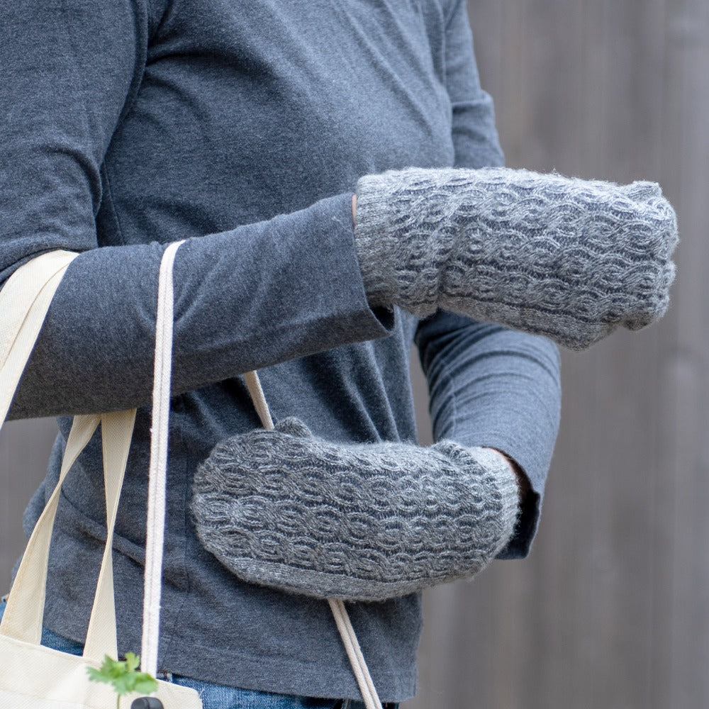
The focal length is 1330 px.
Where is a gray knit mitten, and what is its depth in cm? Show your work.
Position in the image: (350, 512)
Edges: (191, 506), (515, 517)
Size in pixels = √((515 − 191)² + (517 − 506)²) = 324 px
Actual size ≈ 23.7 cm
Distance from the camera = focal length × actual size ÷ size in pixels = 1330 × 23.7 ÷ 324 = 97.3 cm
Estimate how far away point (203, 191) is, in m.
1.003
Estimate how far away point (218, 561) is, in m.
0.979
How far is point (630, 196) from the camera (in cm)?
91.5
